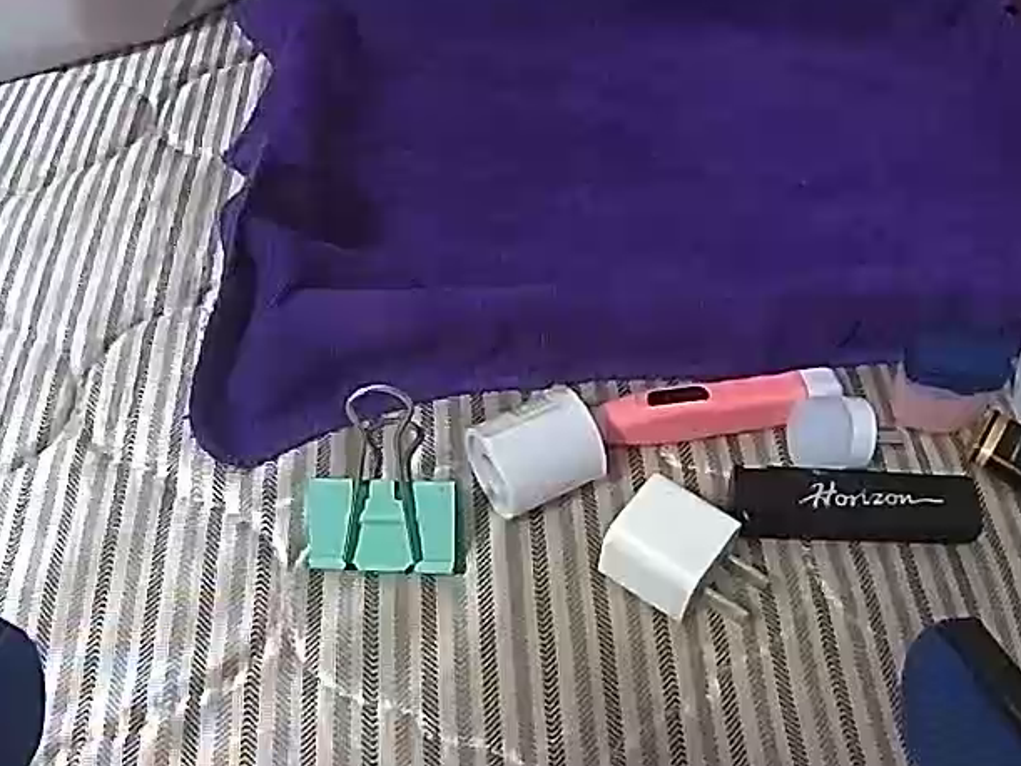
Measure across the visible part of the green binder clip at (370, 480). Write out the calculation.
Actual span ~ 3.5 cm
Opposite edges: (313, 480), (440, 480)
Span in pixels = 440 - 313 = 127 px
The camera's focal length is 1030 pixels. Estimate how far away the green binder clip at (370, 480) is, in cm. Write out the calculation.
Depth = focal length * actual span / span in pixels = 1030 * 3.5 / 127 = 28.4 cm
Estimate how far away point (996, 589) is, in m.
0.272
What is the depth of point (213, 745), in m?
0.247
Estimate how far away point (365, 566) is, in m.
0.279
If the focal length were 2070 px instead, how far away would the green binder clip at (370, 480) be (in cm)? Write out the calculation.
Depth = focal length * actual span / span in pixels = 2070 * 3.5 / 127 = 57.0 cm
